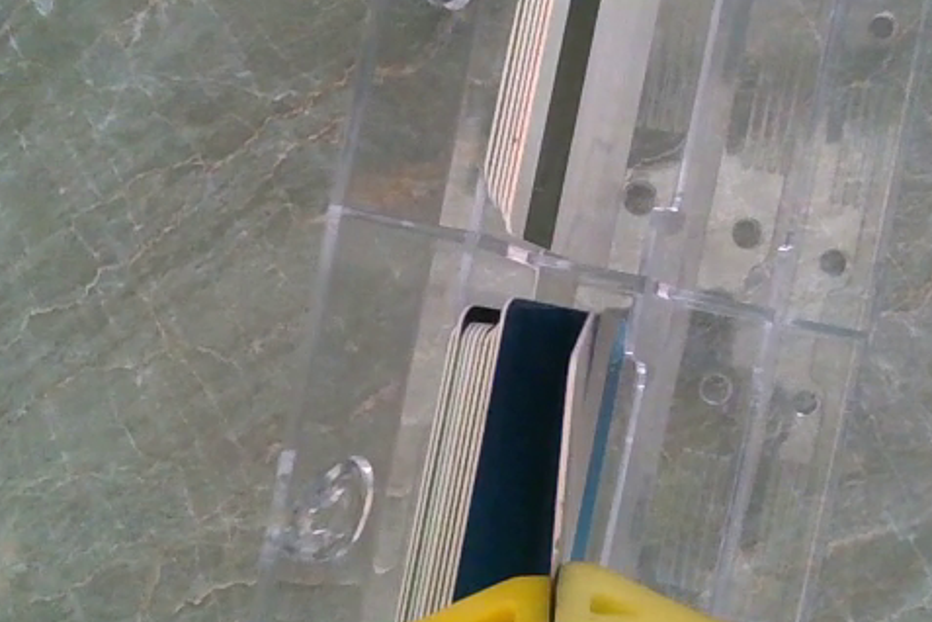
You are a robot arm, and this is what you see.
sideways and up-down TCP shift to the dark blue credit card at (524, 441) = Left: 0.6cm; up: 0.6cm
forward gap from fingertips along the approach axis to the dark blue credit card at (524, 441) = 2.8cm
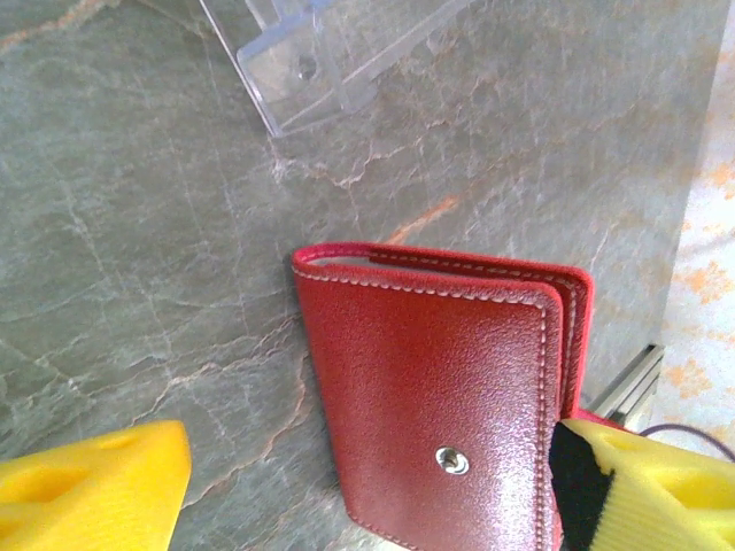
sideways and up-down TCP shift to the snap = Right: 2.4cm; down: 2.8cm
forward gap from fingertips along the approach axis to the snap = 2.1cm
